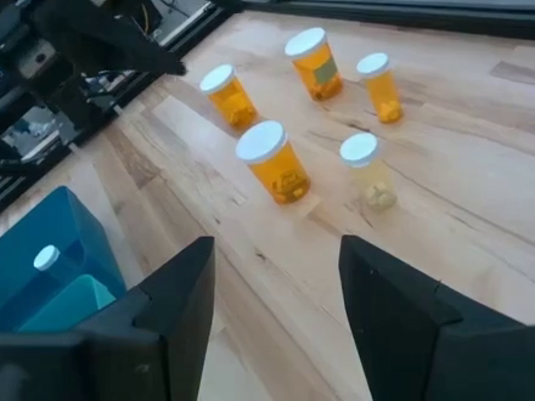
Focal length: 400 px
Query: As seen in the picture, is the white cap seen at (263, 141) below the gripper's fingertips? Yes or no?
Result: No.
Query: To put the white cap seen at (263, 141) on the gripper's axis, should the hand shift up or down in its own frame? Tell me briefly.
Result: It's down in the gripper's frame.
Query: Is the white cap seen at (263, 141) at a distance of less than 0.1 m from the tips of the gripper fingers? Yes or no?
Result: no
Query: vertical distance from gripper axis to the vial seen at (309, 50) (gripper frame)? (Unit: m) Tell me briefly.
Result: It's 0.046 m up.
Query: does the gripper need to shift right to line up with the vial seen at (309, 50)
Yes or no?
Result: yes
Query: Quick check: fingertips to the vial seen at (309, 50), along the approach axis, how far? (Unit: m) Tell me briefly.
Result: About 0.328 m along the axis.
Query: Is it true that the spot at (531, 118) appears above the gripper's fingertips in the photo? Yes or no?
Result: Yes.
